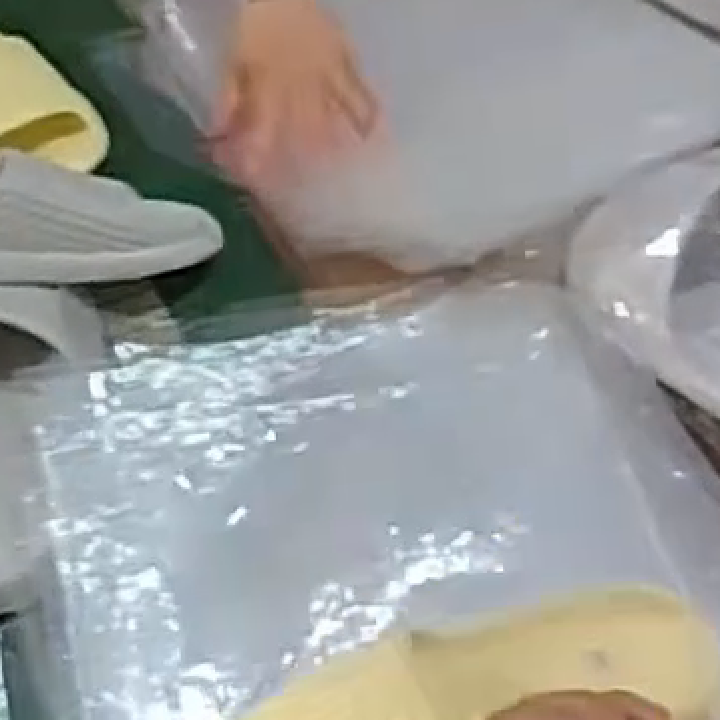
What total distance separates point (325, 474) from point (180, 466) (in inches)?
2.90

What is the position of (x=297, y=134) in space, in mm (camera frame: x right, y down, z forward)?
(-42, -152, 862)

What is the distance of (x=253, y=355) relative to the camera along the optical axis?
706 mm

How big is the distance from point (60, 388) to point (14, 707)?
0.169 metres

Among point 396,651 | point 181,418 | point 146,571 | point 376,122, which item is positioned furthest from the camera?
point 376,122

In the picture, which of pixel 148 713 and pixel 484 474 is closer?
pixel 148 713

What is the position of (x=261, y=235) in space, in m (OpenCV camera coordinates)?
(-0.063, -0.079, 0.810)

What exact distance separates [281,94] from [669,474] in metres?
0.395

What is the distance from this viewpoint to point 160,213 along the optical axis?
0.767 metres

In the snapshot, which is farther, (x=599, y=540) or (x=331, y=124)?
(x=331, y=124)

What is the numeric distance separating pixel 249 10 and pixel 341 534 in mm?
422

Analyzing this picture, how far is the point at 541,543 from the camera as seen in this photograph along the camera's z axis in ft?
2.006

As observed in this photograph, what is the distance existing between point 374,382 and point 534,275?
0.470 feet

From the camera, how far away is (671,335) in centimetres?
67.6

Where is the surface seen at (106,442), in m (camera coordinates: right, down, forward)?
(-0.129, 0.042, 0.640)

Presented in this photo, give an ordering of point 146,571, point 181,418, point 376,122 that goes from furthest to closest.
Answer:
point 376,122, point 181,418, point 146,571

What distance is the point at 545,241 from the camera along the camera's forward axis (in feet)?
2.603

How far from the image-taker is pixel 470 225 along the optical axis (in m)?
0.809

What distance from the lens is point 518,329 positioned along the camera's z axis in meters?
0.715

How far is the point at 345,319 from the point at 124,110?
10.91 inches

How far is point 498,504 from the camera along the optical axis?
2.081ft

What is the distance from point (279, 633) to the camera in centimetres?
59.0
